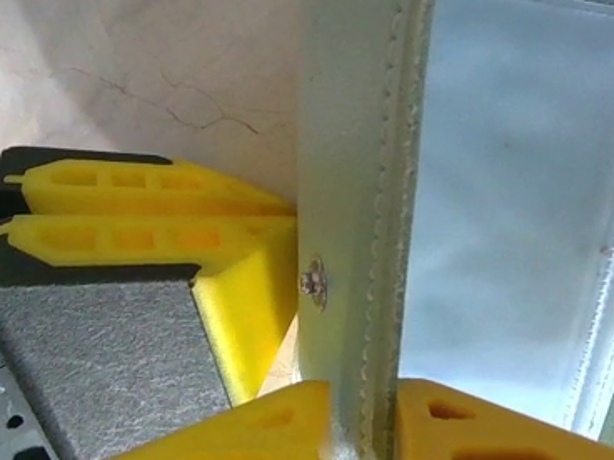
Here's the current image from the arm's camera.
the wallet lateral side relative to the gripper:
right
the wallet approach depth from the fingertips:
41 millimeters
